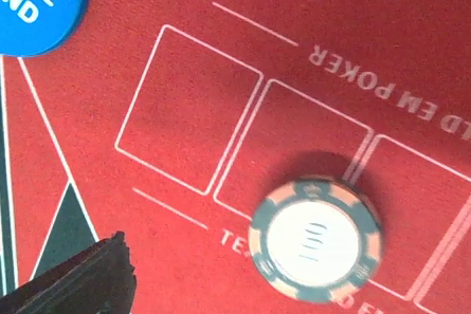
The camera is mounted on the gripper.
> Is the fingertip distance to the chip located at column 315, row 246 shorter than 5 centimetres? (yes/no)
yes
